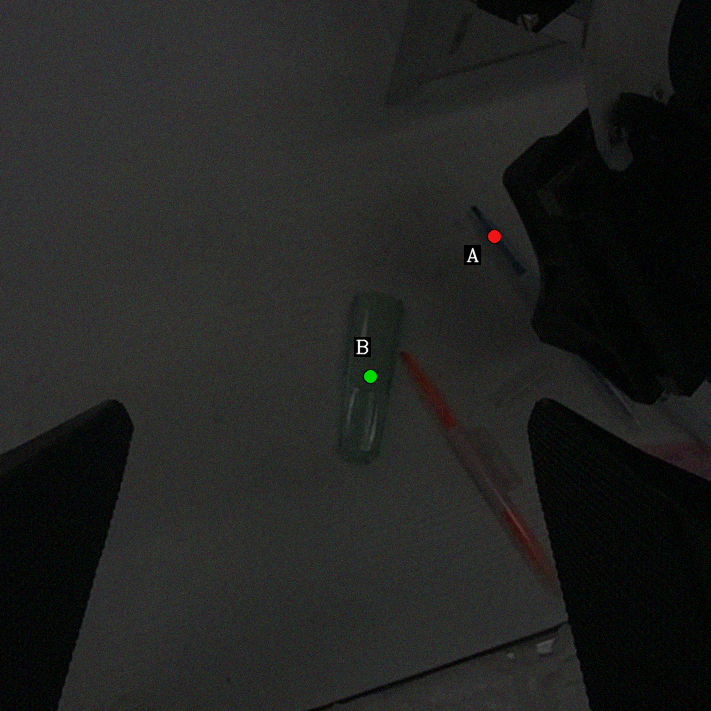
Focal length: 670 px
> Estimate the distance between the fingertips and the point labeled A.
0.235 m
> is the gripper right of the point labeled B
nope
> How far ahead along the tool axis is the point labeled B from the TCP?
0.125 m
